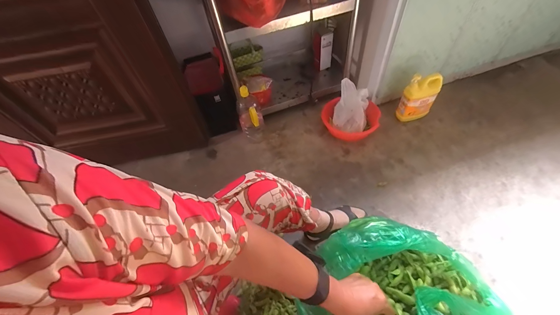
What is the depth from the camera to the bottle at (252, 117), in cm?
105.6
